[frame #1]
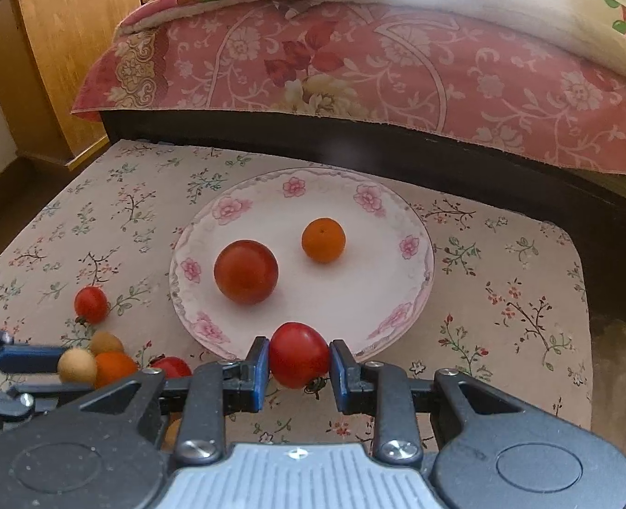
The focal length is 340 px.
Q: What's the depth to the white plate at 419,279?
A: approx. 8.5 inches
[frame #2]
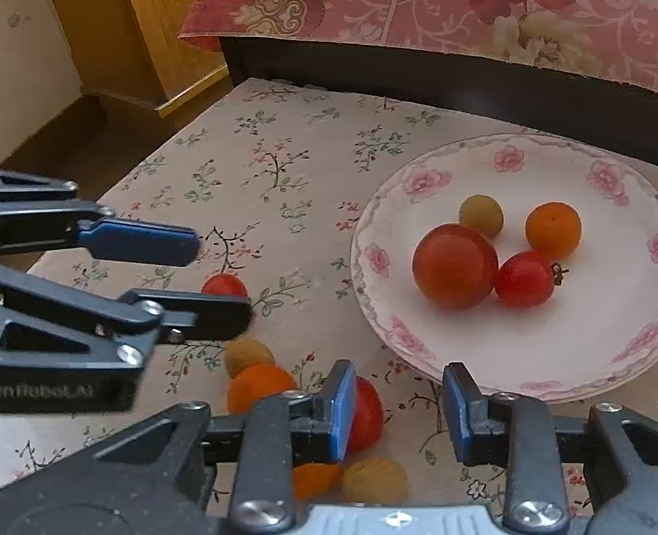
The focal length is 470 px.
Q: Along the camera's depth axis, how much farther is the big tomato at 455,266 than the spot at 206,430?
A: approx. 5.2 inches
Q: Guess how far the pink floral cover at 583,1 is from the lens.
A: approx. 9.8 inches
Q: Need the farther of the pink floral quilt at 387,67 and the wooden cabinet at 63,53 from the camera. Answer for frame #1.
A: the wooden cabinet
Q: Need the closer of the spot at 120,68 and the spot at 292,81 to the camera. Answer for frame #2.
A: the spot at 292,81
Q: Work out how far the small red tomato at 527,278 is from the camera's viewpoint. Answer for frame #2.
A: approx. 8.6 inches
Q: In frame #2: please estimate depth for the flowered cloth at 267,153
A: approx. 15.3 inches
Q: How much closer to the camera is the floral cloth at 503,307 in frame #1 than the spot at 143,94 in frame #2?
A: 25.2 inches
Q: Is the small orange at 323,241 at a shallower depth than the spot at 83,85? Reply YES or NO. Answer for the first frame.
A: YES
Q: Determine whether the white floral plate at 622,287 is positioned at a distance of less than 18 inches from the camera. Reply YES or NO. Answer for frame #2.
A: YES
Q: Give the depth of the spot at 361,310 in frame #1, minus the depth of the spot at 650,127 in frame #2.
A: -1.4 inches
